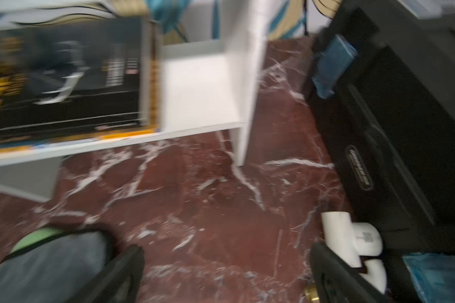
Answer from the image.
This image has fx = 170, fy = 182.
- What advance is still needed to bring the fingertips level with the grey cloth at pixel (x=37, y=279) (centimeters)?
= 6.6
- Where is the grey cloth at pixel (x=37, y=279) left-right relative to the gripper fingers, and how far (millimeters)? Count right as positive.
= -243
